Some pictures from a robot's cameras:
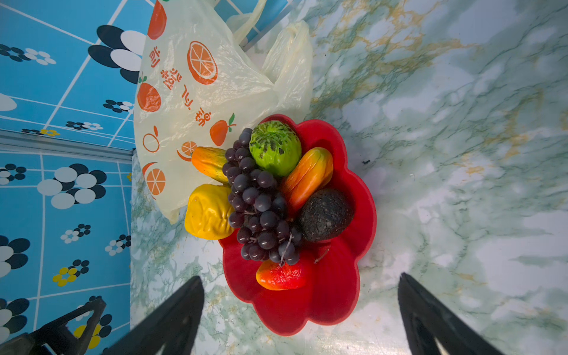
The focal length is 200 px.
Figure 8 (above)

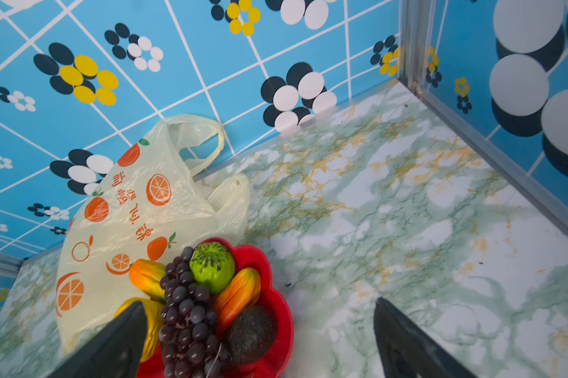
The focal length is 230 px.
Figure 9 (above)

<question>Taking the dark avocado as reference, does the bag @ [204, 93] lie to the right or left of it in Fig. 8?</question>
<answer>left</answer>
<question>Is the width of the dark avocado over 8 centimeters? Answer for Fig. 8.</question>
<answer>no</answer>
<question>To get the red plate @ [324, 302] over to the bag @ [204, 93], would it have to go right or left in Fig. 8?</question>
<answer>left</answer>
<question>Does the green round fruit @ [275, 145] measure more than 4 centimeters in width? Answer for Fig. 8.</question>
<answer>yes</answer>
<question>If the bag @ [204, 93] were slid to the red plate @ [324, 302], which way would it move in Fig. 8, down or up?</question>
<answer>down</answer>
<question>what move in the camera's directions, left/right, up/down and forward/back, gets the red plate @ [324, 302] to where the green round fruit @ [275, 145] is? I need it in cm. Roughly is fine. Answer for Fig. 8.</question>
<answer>left: 6 centimeters, up: 16 centimeters, forward: 1 centimeter</answer>
